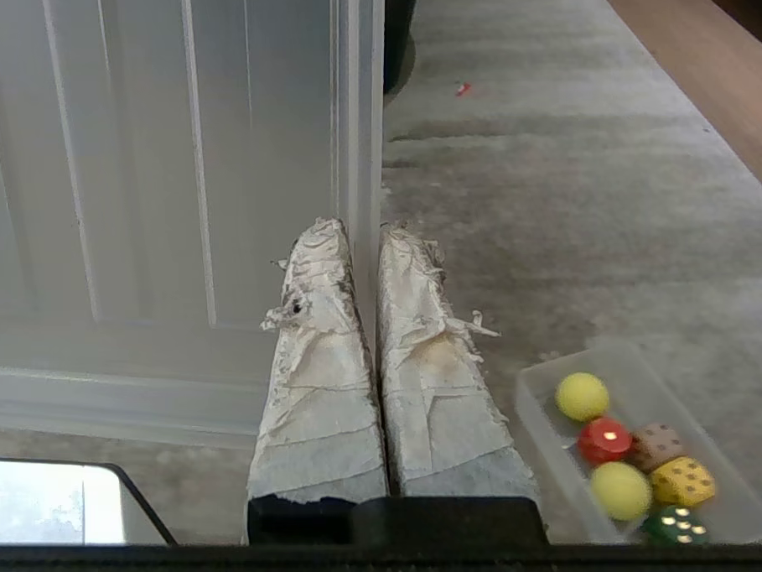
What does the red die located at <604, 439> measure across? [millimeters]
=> 64 mm
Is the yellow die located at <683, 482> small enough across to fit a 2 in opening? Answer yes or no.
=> No
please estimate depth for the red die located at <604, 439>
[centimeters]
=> 68.2 cm
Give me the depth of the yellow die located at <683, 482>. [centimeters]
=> 64.2 cm
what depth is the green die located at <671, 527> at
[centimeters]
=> 61.7 cm
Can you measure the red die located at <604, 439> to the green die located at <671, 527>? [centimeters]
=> 11.3 cm
